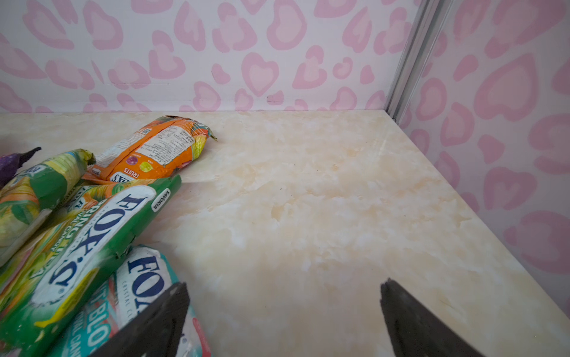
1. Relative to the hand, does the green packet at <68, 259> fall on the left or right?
left
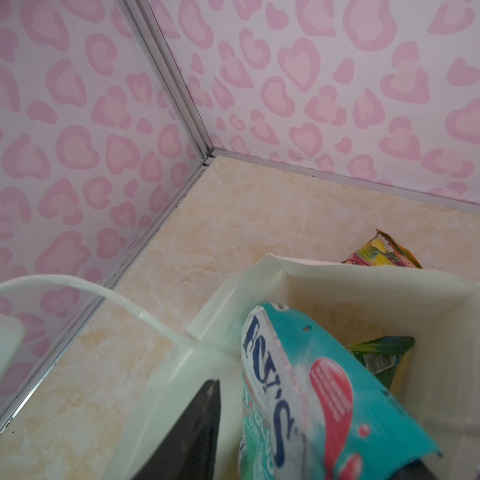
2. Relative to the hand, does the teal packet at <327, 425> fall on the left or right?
right
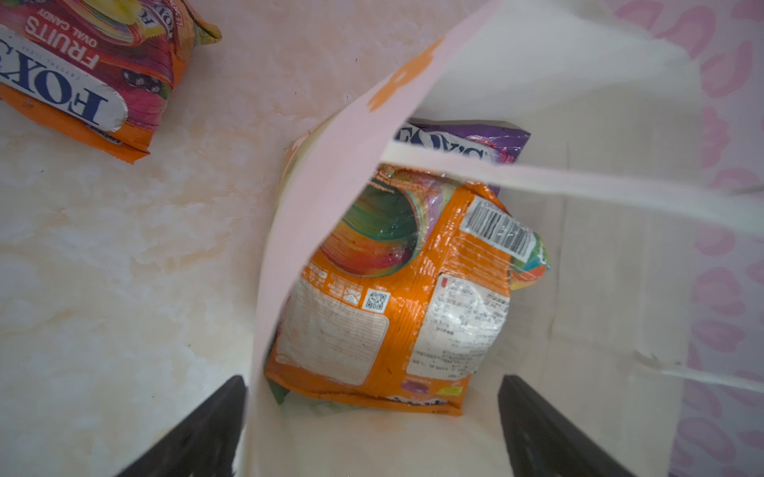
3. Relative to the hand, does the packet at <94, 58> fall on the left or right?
left
